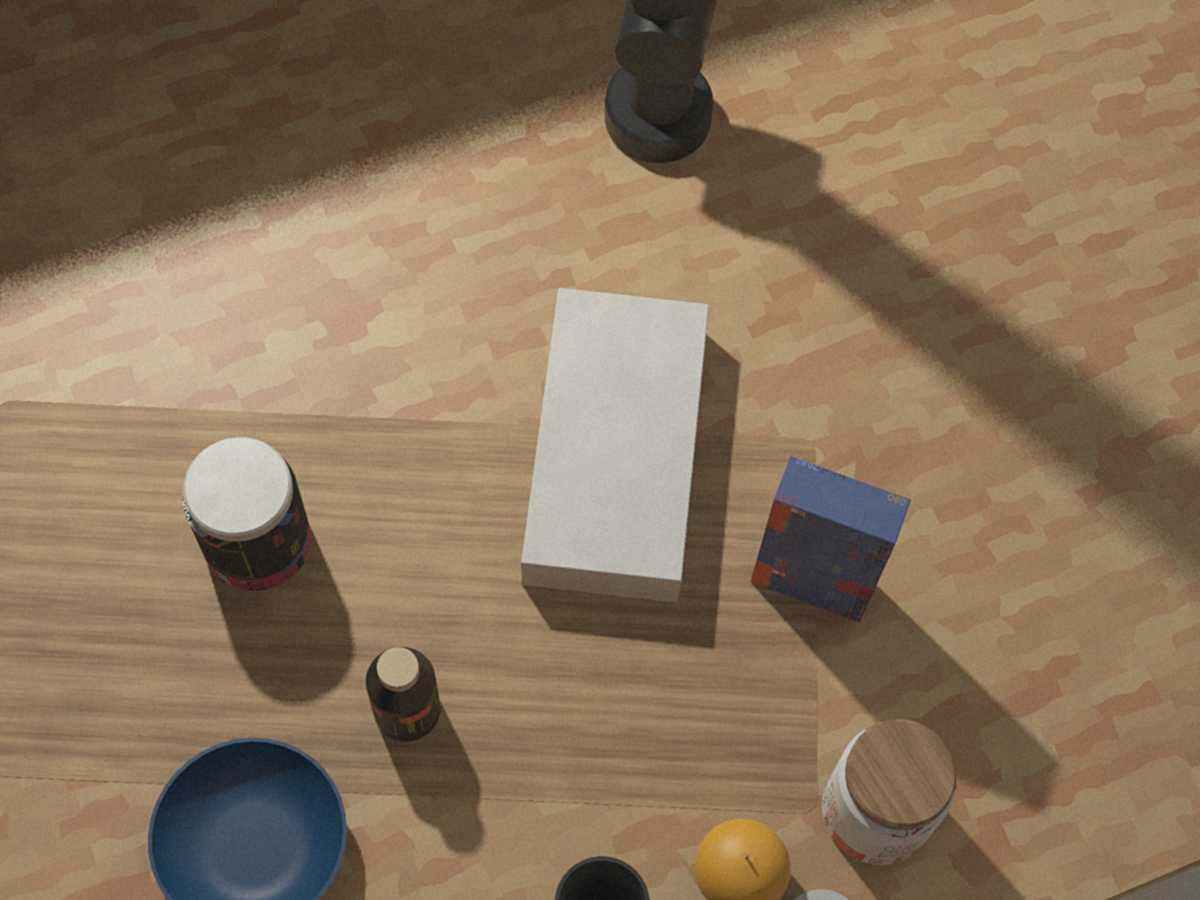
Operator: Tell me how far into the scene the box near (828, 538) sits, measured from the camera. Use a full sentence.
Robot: From the lens, the box near (828, 538) is about 146 cm away.
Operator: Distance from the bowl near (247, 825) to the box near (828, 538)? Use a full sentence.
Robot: The distance from the box near (828, 538) to the bowl near (247, 825) is 49 cm.
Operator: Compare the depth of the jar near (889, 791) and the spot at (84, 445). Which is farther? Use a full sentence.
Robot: Depth comparison of the jar near (889, 791) and the spot at (84, 445): the farther is the spot at (84, 445).
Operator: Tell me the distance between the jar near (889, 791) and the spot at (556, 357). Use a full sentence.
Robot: distance from the jar near (889, 791) to the spot at (556, 357) is roughly 45 cm
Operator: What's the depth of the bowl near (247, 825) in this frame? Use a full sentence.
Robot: The z-distance from the camera to the bowl near (247, 825) is 150 cm.
